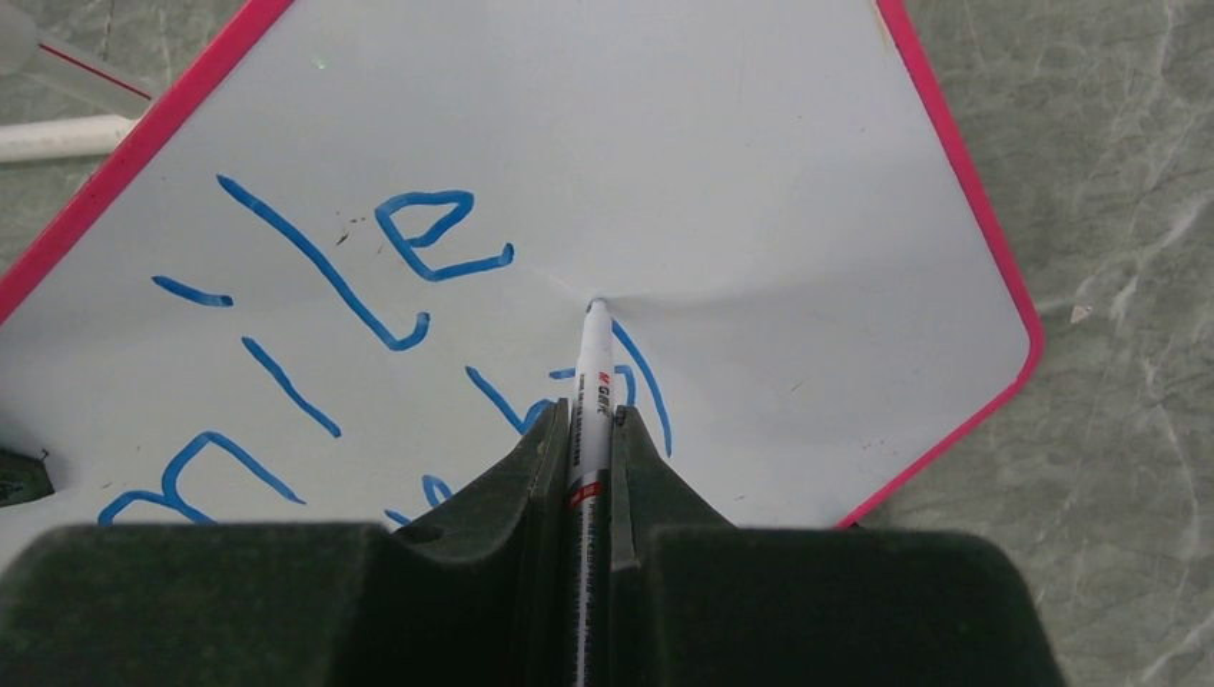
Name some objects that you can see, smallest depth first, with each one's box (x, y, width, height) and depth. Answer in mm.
1. whiteboard with pink border: [0, 0, 1041, 562], 159 mm
2. white plastic tube: [0, 0, 153, 119], 349 mm
3. white plastic tube: [0, 114, 136, 49], 422 mm

